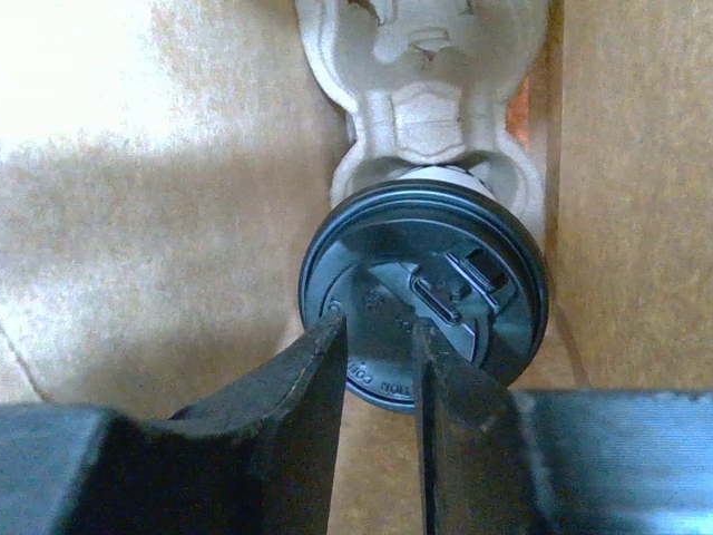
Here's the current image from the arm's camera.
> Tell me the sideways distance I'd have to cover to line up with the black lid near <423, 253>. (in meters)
Right: 0.015 meters.
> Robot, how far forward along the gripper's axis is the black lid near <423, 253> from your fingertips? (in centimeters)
2.4 centimeters.
